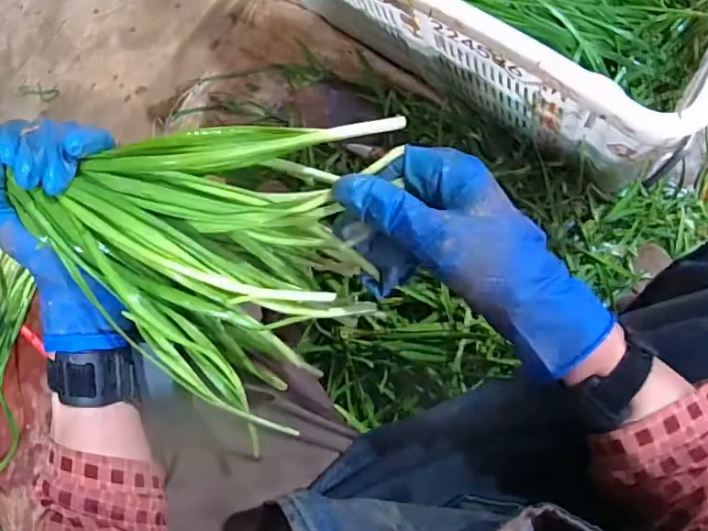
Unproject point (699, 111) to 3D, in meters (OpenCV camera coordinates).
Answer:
(0.311, -0.123, 0.417)

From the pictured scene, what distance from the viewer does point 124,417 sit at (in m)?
0.330

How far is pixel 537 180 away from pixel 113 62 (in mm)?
837

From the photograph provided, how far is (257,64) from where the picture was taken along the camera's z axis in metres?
0.917

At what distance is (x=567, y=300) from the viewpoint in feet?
0.909

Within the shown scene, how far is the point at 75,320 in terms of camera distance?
311mm

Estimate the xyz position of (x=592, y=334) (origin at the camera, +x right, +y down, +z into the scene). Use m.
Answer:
(0.124, 0.037, 0.272)

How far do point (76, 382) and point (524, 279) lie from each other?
0.870 ft

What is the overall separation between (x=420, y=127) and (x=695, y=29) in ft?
1.418

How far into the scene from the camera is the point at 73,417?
0.316m

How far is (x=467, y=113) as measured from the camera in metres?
0.767

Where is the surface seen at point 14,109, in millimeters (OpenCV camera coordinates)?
(-732, -330, 1028)

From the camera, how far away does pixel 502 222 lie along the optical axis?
0.883 ft

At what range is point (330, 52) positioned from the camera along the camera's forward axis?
0.856 metres

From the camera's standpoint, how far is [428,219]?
27.2 cm

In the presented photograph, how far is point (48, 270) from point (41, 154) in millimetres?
71
